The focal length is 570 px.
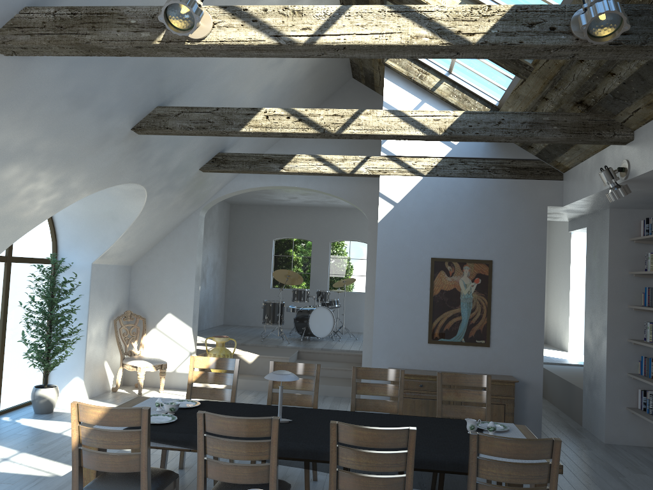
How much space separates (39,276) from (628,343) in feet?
23.9

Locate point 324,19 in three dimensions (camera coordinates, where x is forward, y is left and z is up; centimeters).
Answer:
(321, 1, 128)

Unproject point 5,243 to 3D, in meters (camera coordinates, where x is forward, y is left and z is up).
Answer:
(5.55, 3.15, 0.02)

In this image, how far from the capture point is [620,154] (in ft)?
17.0

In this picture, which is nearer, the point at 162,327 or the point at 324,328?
the point at 162,327

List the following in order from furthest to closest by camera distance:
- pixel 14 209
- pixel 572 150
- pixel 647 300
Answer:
pixel 647 300
pixel 572 150
pixel 14 209

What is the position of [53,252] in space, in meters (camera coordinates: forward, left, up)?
(7.54, 3.64, -0.10)

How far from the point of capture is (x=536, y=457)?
2.94 m

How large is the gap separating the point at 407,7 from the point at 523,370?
4954mm

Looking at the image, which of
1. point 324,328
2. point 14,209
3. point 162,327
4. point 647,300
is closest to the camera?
point 14,209

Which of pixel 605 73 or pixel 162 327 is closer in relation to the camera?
pixel 605 73

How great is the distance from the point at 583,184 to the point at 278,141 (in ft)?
14.3

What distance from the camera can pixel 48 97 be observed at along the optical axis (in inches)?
166

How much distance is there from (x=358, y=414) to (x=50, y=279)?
441 cm

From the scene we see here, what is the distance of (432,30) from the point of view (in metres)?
3.14

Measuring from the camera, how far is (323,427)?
12.9 ft

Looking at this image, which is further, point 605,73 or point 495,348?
point 495,348

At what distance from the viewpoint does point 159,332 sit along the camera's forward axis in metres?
8.57

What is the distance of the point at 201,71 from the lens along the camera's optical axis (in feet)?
17.8

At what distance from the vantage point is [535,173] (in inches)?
272

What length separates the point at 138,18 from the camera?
333cm

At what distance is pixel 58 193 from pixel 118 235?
200cm

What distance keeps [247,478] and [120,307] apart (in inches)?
231
